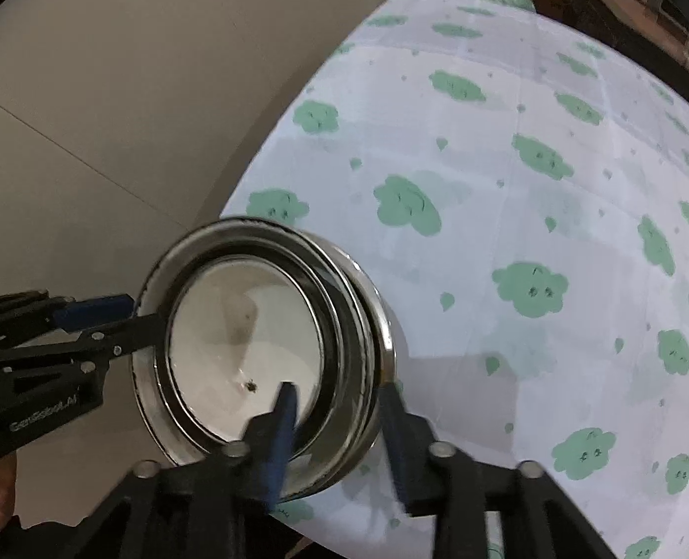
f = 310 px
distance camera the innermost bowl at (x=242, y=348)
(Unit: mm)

180

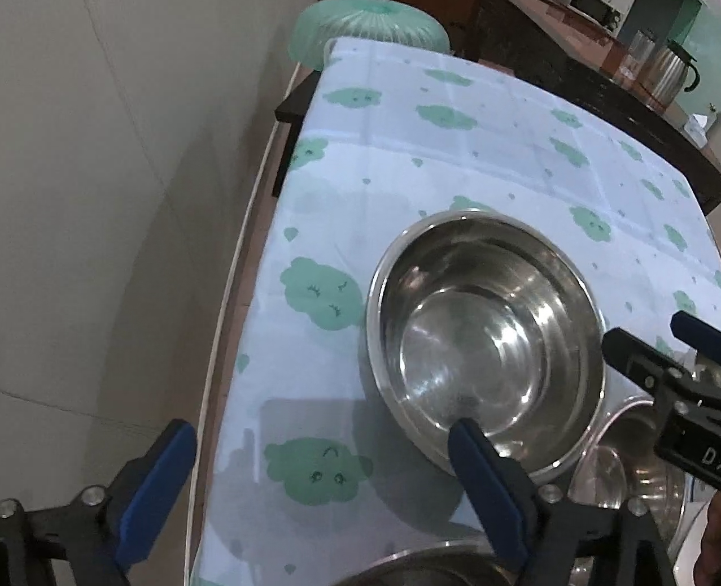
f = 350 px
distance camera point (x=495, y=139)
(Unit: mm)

362

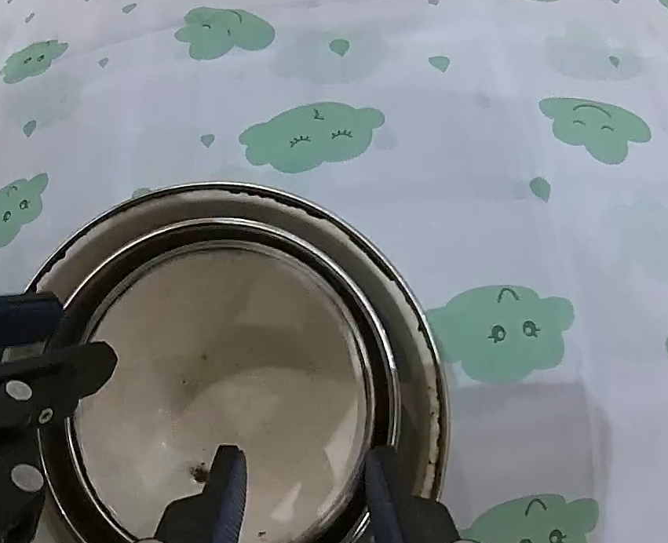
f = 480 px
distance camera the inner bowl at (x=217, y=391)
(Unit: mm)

188

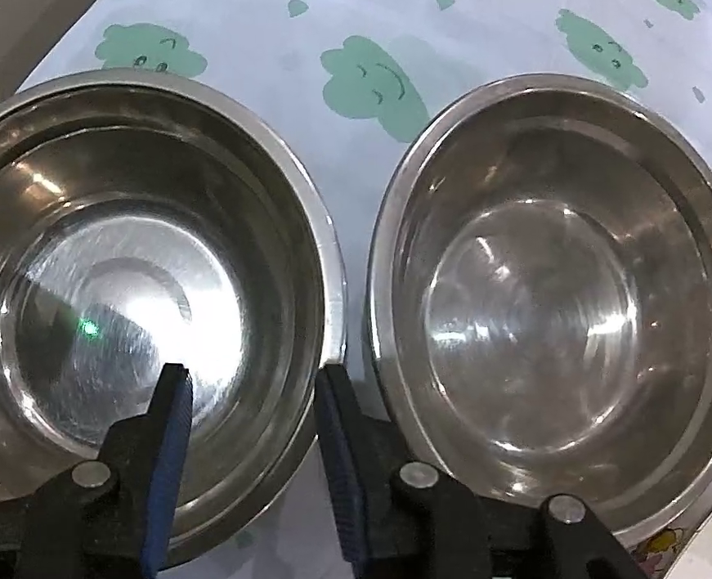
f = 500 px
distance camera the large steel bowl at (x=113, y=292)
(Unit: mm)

188

